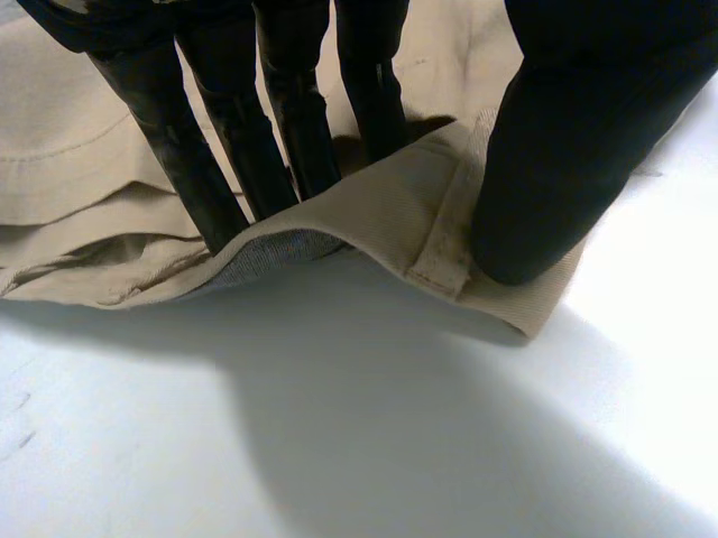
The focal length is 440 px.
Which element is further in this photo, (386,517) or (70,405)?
(70,405)

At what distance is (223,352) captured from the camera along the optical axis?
15.5cm

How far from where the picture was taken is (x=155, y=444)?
5.44 inches

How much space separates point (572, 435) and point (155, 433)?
0.126 m

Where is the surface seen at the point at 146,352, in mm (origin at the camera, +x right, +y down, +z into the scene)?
(-81, 30, 166)

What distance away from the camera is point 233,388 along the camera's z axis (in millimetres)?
145

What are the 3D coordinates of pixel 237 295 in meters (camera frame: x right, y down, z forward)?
(-0.048, 0.009, 0.171)

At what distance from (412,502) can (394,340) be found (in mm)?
50

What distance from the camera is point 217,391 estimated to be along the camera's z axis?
0.145m

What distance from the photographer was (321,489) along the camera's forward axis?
118mm

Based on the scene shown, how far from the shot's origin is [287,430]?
0.131 metres

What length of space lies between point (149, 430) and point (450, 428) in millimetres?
96

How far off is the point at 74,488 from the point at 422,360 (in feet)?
0.377

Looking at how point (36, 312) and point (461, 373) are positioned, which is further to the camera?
point (36, 312)

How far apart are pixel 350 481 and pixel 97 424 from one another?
0.093m

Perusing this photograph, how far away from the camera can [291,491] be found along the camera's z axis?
11.9 centimetres

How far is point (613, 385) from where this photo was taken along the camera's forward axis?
4.98 inches

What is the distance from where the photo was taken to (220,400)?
14.3cm

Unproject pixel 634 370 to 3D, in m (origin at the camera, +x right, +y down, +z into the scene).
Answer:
(0.081, 0.029, 0.128)

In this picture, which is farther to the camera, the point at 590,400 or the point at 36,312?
the point at 36,312

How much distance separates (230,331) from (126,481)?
2.19 inches
